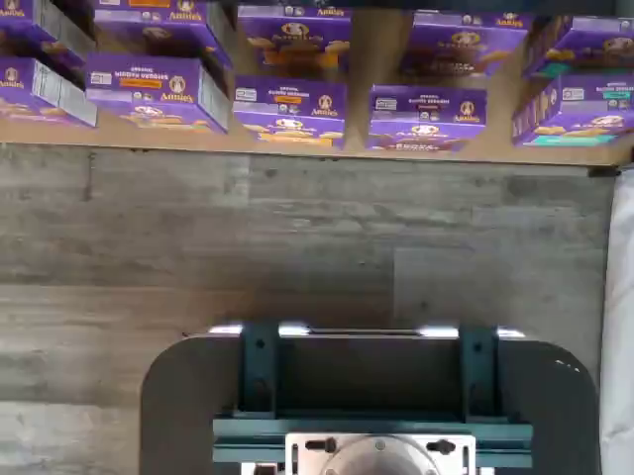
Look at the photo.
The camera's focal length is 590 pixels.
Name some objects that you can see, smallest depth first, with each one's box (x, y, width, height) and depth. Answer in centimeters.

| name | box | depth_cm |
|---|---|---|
| purple snack box | [512, 74, 122, 72] | 72.1 |
| purple snack box | [368, 85, 119, 66] | 72.4 |
| purple snack box | [234, 75, 112, 72] | 72.6 |
| purple snack box | [86, 53, 144, 80] | 72.9 |
| purple snack box | [0, 56, 97, 71] | 73.7 |
| purple snack box | [94, 0, 138, 68] | 75.2 |
| purple snack box | [0, 0, 95, 77] | 76.0 |
| purple snack box | [524, 16, 110, 61] | 77.6 |
| purple snack box | [401, 10, 131, 65] | 78.2 |
| purple snack box | [238, 6, 114, 63] | 79.0 |

